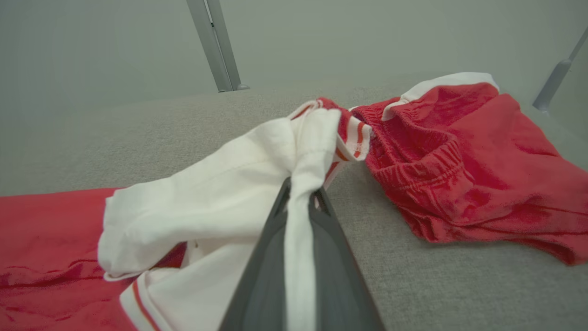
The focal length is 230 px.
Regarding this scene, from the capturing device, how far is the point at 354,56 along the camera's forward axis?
0.616 meters

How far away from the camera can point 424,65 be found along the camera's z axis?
0.635 meters

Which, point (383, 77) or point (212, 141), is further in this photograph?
point (383, 77)

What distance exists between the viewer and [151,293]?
0.110 meters

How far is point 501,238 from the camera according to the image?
0.136 m

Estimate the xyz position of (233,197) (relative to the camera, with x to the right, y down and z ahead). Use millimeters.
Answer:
(-30, 16, 113)

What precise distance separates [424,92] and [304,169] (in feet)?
0.507

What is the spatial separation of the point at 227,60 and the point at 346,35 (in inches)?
12.62

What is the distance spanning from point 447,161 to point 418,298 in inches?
3.11

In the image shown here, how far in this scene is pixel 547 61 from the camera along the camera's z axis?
0.617 metres

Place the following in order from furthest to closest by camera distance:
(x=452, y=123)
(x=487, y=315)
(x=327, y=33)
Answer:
(x=327, y=33)
(x=452, y=123)
(x=487, y=315)

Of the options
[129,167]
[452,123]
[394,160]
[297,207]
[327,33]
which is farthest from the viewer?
[327,33]

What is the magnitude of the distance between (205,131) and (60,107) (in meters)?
0.773

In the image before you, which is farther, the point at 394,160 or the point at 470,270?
the point at 394,160

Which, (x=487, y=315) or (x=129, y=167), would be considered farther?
(x=129, y=167)

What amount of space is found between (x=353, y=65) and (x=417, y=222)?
584 millimetres

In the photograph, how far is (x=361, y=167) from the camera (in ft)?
0.650

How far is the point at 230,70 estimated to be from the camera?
2.104 feet

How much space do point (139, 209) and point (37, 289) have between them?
9.4cm

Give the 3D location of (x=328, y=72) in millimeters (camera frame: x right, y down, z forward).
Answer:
(97, -262, 648)

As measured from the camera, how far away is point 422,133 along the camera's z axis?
16.1 cm

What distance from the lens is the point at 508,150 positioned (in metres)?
0.172

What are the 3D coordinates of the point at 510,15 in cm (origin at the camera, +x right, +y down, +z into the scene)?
(53.8, -37.4, 54.3)
